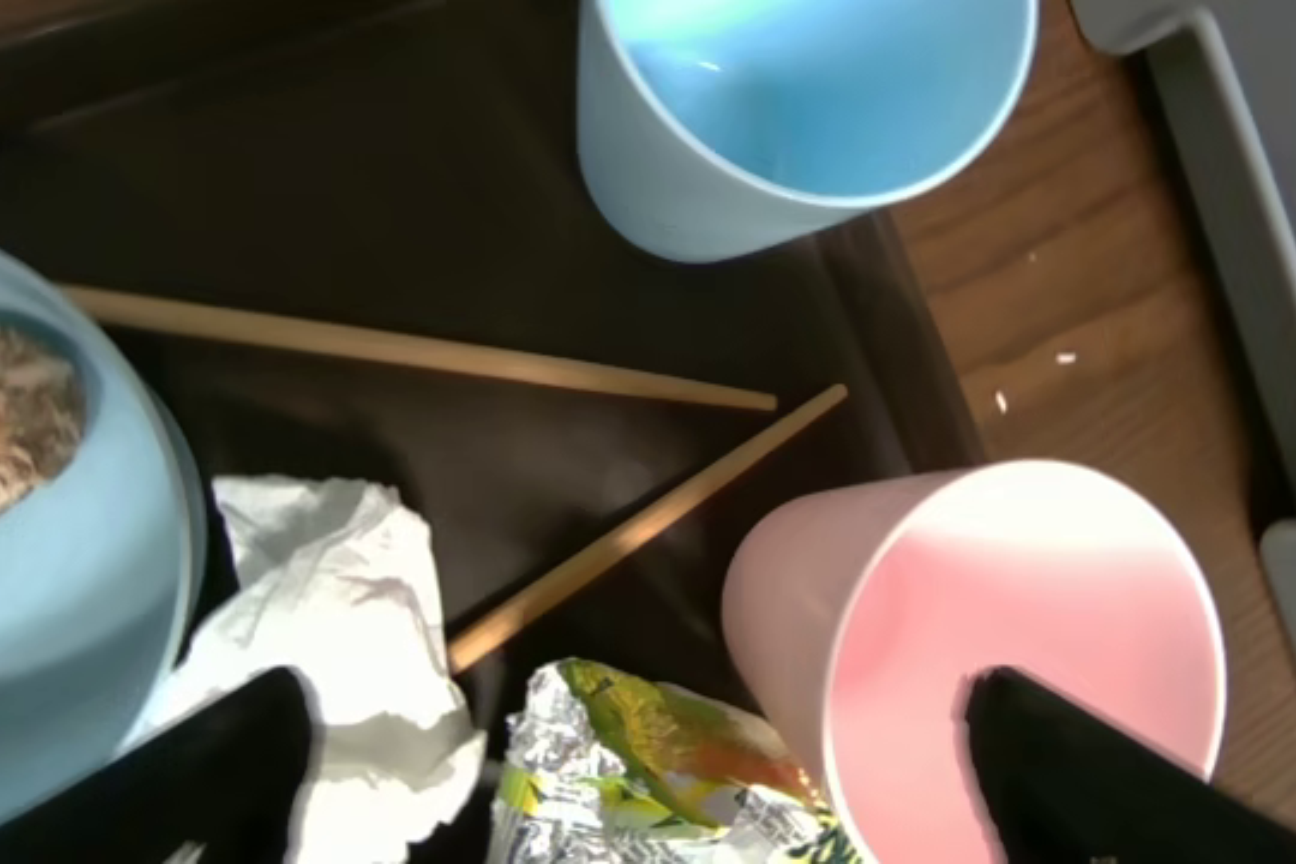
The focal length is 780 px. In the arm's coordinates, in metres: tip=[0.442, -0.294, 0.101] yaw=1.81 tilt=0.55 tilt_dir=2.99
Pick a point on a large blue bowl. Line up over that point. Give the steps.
Large blue bowl: at (27, 639)
Where the gripper would land: (547, 590)
Gap right in the picture ≈ -0.111 m
Gap up in the picture ≈ -0.008 m
Picture right, in the arm's axes = (cos(yaw), sin(yaw)) = (cos(1.81), sin(1.81)) = (-0.237, 0.972)
Picture up, in the arm's axes = (-sin(yaw), cos(yaw)) = (-0.972, -0.237)
Move = gap right × picture right + gap up × picture up = -0.111 × (-0.237, 0.972) + (-0.008) × (-0.972, -0.237) = (0.034, -0.106) m
Goal = tip + move = (0.442, -0.294) + (0.034, -0.106) = (0.476, -0.400) m
Length of the move = √(0.034² + (-0.106)²) = 0.111 m
Lined up already (within 0.02 m)? 0.111 ≥ 0.02, so no
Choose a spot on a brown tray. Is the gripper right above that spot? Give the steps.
Brown tray: at (284, 157)
Where the gripper would land: (547, 590)
Gap right in the picture ≈ -0.063 m
Gap up in the picture ≈ 0.103 m
Picture right, in the arm's axes = (cos(yaw), sin(yaw)) = (cos(1.81), sin(1.81)) = (-0.237, 0.972)
Picture up, in the arm's axes = (-sin(yaw), cos(yaw)) = (-0.972, -0.237)
Move = gap right × picture right + gap up × picture up = -0.063 × (-0.237, 0.972) + 0.103 × (-0.972, -0.237) = (-0.085, -0.086) m
Goal = tip + move = (0.442, -0.294) + (-0.085, -0.086) = (0.357, -0.380) m
Length of the move = √((-0.085)² + (-0.086)²) = 0.121 m
Lined up (within 0.02 m)? 0.121 ≥ 0.02, so no
